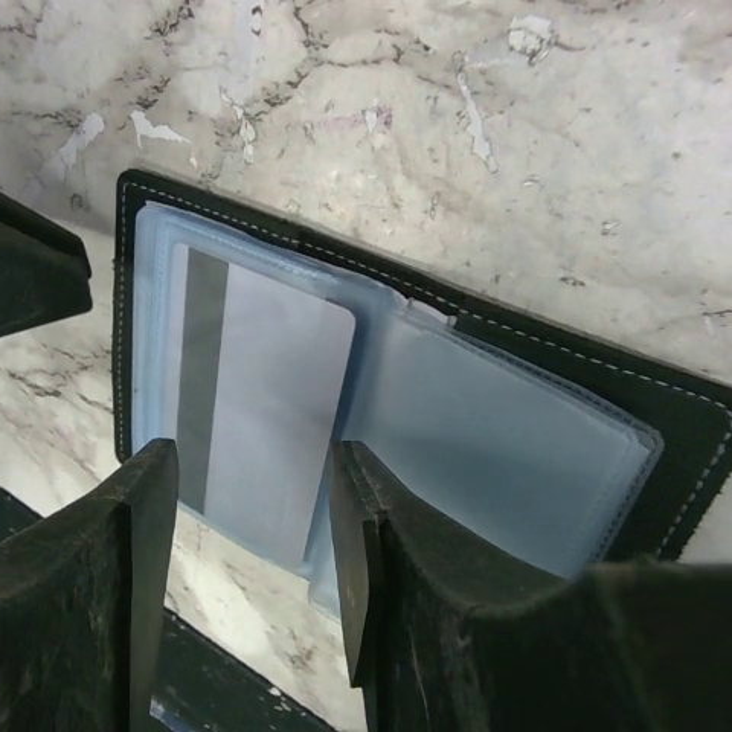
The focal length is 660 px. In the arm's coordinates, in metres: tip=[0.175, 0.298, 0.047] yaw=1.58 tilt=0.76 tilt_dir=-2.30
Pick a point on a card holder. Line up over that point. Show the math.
Card holder: pixel (296, 343)
Where the gripper would land: (314, 411)
Offset right in the image ≈ -0.005 m
Offset up in the image ≈ 0.018 m
Image right, in the arm's axes = (cos(yaw), sin(yaw)) = (cos(1.58), sin(1.58)) = (-0.009, 1.000)
Image up, in the arm's axes = (-sin(yaw), cos(yaw)) = (-1.000, -0.009)
Move = offset right × image right + offset up × image up = -0.005 × (-0.009, 1.000) + 0.018 × (-1.000, -0.009) = (-0.018, -0.005) m
New position = tip + move = (0.175, 0.298) + (-0.018, -0.005) = (0.157, 0.293) m
Distance to move = √((-0.018)² + (-0.005)²) = 0.019 m
Lined up before the move (within 0.02 m)? 0.019 < 0.02, so yes
